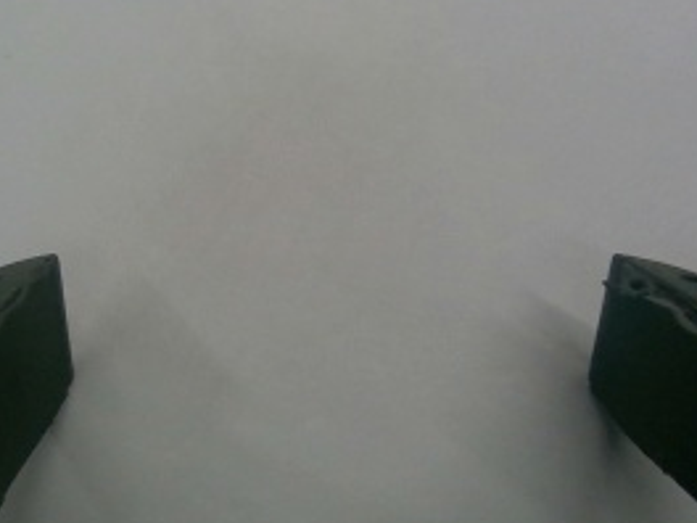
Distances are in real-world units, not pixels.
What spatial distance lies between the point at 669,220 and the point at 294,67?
0.085 metres

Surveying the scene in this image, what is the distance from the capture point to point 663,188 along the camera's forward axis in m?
0.127

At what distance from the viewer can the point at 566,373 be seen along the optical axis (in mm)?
108

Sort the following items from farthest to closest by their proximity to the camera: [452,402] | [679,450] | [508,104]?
[508,104] > [452,402] > [679,450]

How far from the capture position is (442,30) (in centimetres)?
14.1

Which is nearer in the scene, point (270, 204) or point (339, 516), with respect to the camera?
point (339, 516)

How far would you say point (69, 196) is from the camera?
11.0 centimetres

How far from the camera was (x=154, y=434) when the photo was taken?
0.312ft

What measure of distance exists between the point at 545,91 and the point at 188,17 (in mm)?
86

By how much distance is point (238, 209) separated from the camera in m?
0.114

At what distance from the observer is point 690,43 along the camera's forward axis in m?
0.146

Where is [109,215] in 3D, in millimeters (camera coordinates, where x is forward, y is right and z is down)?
(110, -48, -9)

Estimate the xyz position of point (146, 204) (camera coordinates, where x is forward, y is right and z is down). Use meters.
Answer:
(0.112, -0.041, -0.011)

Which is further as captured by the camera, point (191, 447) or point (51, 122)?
point (51, 122)

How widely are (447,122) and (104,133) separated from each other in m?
0.075

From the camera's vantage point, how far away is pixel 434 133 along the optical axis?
127 mm

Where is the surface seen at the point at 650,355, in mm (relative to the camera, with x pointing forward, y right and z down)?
(82, 40, 12)

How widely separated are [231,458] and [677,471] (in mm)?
64

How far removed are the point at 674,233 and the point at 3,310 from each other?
4.77 inches

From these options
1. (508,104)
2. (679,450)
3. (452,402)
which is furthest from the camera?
(508,104)

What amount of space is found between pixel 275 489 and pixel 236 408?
0.58 inches

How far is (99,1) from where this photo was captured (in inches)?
5.28

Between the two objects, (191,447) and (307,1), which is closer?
(191,447)
